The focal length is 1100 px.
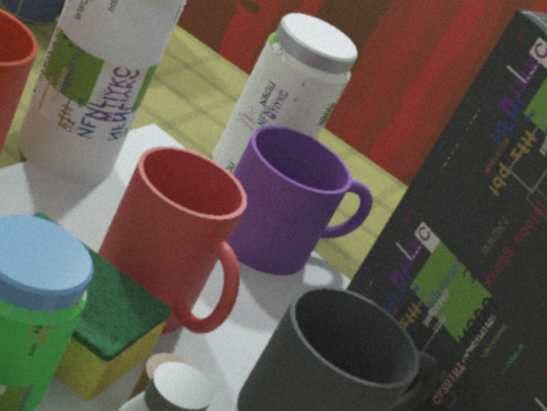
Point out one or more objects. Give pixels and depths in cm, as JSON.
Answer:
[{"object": "box", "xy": [538, 272], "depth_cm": 65.1}]

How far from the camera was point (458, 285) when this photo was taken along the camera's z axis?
2.284ft

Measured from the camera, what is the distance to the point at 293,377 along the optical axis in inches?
25.05

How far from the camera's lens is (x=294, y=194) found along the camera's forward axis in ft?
2.556

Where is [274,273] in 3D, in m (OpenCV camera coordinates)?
(0.001, 0.051, 0.819)

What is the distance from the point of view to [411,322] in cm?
72.6

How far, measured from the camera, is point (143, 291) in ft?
2.195

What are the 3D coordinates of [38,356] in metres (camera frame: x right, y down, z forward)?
(-0.121, 0.078, 0.563)

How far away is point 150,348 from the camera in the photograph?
0.677 m

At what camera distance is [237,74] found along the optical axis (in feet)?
3.526

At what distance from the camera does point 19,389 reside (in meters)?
0.573

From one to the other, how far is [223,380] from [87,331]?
0.115 m

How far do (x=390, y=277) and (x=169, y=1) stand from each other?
23.7 centimetres
